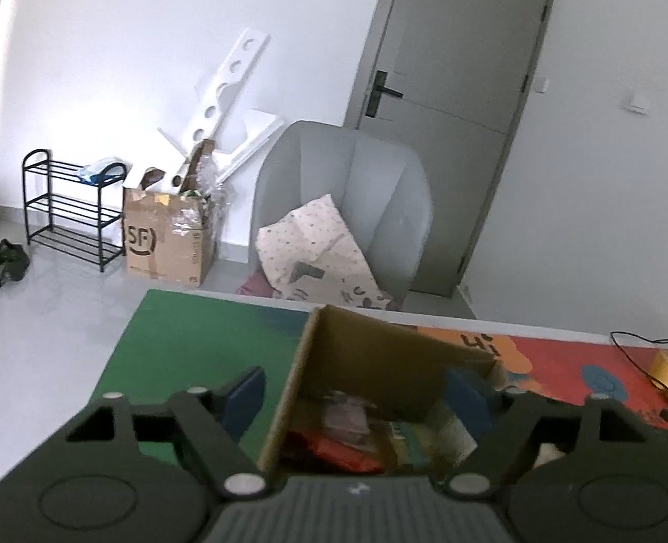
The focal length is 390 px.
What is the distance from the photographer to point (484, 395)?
10.9 centimetres

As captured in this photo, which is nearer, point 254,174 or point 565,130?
point 565,130

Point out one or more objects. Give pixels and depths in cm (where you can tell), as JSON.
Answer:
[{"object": "open cardboard box", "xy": [310, 348]}, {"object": "colourful mat", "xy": [206, 327], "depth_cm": 40.0}]

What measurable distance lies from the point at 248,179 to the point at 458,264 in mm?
1256

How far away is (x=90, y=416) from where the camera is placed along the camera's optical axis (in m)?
0.08

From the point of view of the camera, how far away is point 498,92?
1.70 meters

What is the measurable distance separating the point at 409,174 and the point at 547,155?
3.118 feet

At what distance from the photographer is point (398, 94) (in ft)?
5.57

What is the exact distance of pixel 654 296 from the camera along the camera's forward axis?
869mm

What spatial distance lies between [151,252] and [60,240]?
0.73 meters

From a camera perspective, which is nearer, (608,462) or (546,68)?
(608,462)

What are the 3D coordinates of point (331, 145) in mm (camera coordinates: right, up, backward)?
(-9, 343, -1017)

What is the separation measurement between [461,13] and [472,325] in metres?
1.72

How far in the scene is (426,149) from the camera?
1833 millimetres

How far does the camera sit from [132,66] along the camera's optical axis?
4.908 feet

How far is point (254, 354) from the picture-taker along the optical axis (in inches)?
15.02

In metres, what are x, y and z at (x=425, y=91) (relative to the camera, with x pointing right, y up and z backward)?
(0.434, 0.879, -1.695)

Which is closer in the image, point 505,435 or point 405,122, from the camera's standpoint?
point 505,435
